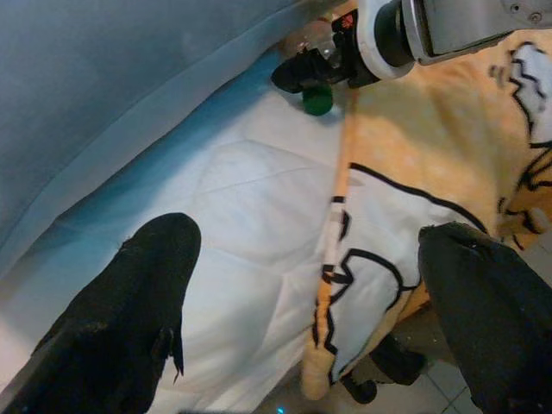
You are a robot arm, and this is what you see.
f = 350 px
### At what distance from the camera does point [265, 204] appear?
Point [265, 204] sits about 28.2 centimetres away.

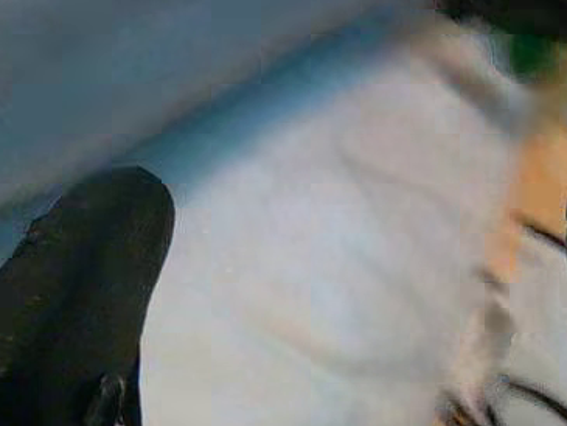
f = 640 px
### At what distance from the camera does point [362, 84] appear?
Point [362, 84] sits about 35.1 centimetres away.

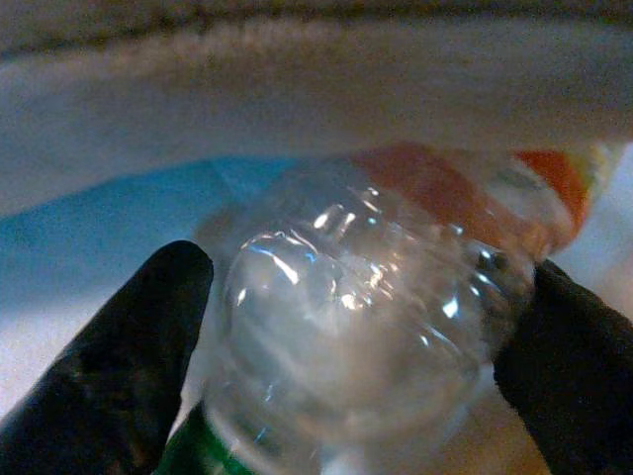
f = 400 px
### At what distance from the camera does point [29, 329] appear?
Point [29, 329] sits about 10.4 centimetres away.

